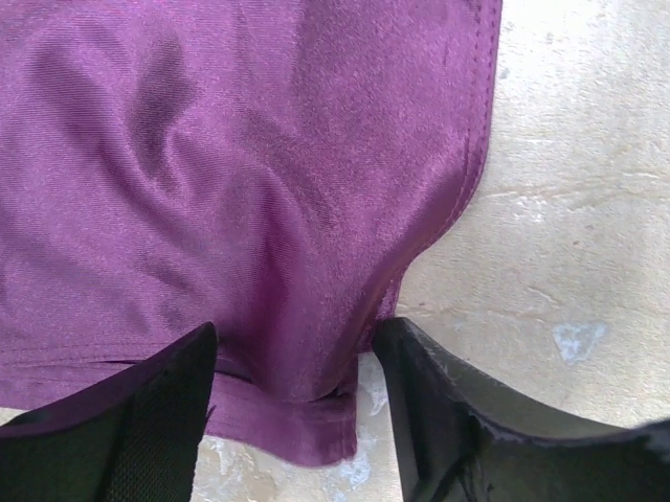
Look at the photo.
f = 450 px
Roughly how far is the surface at (385, 133) from the surface at (147, 126) in the actual scene (centimetres)? Number only. Answer: 7.2
depth from camera for the surface at (86, 20)
Measure in centimetres. Number only. Answer: 12.8
Okay, the surface at (267, 408) versus the surface at (385, 133): which one's closer to the camera? Answer: surface at (385, 133)
From where this photo was taken, how far away is the surface at (1, 188) (centimetres)? Number only. Answer: 13.9
Report the depth value at the surface at (65, 40). Measure in centimetres. Number only. Answer: 12.8
